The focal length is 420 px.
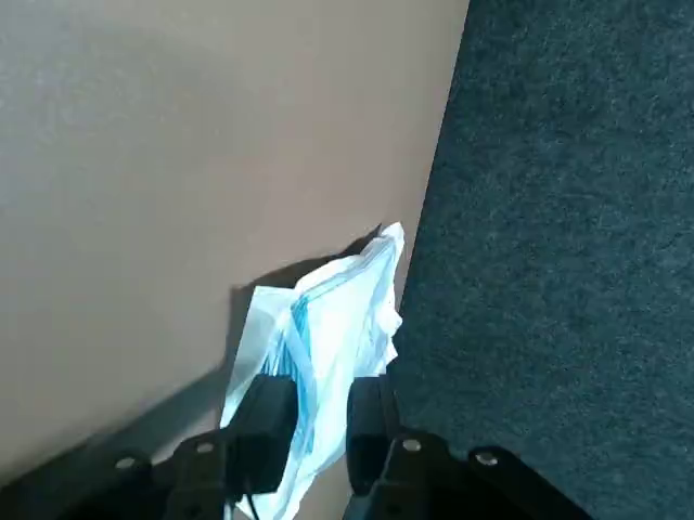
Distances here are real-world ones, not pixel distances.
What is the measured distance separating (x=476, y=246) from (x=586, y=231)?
0.15m

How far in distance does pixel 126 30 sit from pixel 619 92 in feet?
2.04

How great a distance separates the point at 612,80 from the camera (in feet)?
1.76

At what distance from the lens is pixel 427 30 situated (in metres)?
0.35

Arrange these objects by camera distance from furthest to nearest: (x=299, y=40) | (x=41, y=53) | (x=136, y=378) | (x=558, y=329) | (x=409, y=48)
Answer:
(x=558, y=329) > (x=409, y=48) > (x=299, y=40) > (x=136, y=378) > (x=41, y=53)

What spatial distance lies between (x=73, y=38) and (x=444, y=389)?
2.349 feet

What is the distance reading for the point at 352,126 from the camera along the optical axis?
24.7 centimetres

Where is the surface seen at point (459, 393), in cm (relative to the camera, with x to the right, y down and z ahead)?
(18.4, 21.9, 70.7)

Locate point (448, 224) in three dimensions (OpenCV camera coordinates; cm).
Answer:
(15.1, -6.1, 64.7)

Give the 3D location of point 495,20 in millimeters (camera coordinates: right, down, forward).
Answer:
(195, -331, 561)

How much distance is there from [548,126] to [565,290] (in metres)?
0.24

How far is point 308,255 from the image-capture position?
23.2cm

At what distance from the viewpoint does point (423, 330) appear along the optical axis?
701 millimetres

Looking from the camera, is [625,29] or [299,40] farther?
[625,29]

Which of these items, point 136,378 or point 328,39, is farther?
point 328,39

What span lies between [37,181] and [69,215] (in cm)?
1.0

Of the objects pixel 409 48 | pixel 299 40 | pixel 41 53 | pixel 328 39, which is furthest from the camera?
pixel 409 48

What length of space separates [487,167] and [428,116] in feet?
0.59

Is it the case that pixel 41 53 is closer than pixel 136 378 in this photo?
Yes

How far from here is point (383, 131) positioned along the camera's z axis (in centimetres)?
31.1

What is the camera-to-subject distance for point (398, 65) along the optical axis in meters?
0.30

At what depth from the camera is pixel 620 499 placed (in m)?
0.66

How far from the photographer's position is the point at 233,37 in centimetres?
12.6
